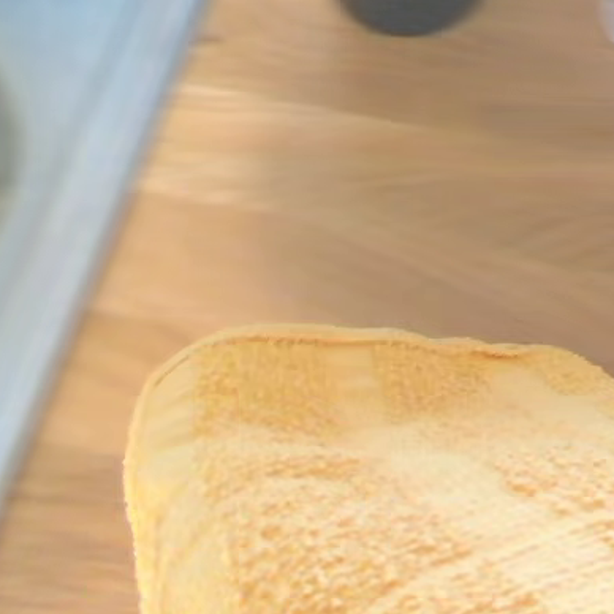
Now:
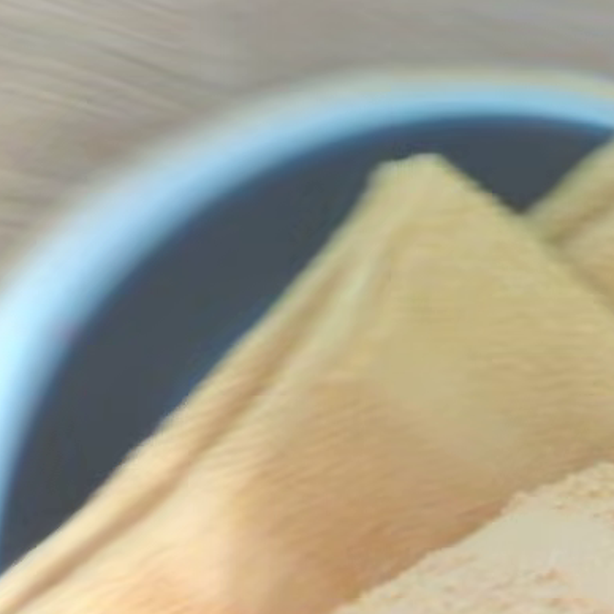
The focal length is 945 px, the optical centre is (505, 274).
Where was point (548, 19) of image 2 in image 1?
out of view
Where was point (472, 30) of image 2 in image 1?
out of view
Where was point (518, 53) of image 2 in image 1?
out of view
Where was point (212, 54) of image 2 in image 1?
out of view
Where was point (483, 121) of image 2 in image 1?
out of view
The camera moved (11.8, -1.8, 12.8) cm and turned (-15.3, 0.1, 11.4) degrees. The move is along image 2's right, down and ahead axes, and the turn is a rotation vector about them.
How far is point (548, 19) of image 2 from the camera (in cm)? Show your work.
In image 1: out of view, so can't triangulate
Depth by eye ≈ 22.3 cm
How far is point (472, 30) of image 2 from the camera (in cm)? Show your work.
In image 1: out of view, so can't triangulate
Depth by eye ≈ 22.3 cm
